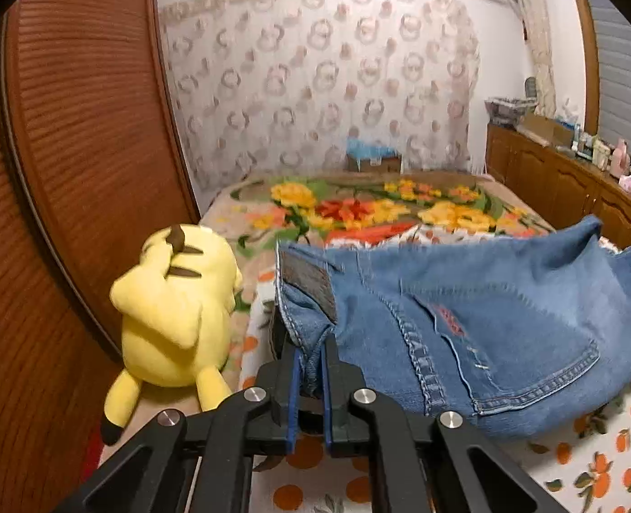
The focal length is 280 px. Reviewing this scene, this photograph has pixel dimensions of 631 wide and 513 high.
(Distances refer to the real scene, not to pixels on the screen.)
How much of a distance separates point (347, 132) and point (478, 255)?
181.2cm

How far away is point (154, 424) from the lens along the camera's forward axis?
5.5cm

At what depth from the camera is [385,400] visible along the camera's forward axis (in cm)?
7.0

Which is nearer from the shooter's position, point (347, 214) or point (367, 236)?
point (367, 236)

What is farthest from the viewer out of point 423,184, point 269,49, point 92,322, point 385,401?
point 269,49

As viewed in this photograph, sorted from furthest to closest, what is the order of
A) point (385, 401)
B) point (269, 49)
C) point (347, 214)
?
point (269, 49), point (347, 214), point (385, 401)

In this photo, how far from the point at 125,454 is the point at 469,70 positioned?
2.335 metres

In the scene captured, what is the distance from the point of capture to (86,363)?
455 millimetres

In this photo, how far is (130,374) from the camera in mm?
402

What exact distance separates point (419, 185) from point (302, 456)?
1274mm

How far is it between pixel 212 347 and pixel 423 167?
6.468 ft

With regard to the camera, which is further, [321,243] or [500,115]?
[500,115]

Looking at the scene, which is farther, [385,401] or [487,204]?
[487,204]

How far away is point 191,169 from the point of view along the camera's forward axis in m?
1.908

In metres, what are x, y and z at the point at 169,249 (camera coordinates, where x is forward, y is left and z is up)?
(0.504, 0.289, 0.018)

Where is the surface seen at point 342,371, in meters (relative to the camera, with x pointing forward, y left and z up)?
(0.085, -0.009, -0.037)

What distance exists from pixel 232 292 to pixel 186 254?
142mm

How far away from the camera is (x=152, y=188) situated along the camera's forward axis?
0.791 meters

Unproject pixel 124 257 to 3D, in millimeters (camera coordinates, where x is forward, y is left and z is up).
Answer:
(624, 510, 4)

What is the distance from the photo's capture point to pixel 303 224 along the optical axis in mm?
958

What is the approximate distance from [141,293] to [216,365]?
0.183m

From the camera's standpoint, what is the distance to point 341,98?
1685 millimetres

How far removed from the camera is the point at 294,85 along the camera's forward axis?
1.620 meters
